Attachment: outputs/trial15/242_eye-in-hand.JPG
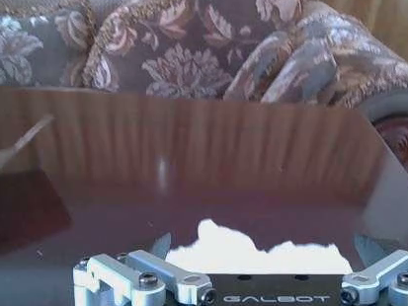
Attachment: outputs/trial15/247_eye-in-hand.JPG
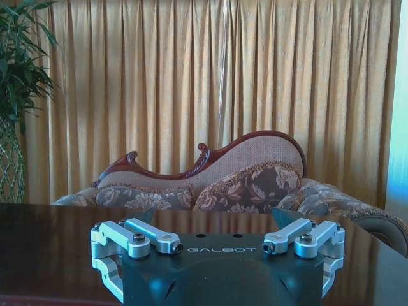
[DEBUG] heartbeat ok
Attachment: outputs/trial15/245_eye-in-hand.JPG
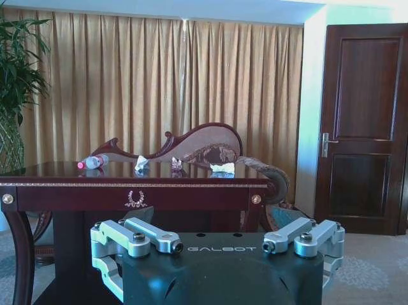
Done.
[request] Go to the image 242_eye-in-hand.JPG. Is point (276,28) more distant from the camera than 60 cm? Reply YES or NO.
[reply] YES.
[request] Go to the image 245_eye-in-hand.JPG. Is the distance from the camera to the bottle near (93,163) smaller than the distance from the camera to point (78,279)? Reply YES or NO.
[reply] YES.
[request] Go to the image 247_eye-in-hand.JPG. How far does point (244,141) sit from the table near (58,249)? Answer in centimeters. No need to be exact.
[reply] 159
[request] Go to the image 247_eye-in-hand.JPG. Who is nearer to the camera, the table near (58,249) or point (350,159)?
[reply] table near (58,249)
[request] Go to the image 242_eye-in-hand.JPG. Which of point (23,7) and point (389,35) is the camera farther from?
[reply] point (389,35)
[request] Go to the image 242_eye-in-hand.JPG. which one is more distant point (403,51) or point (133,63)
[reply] point (403,51)
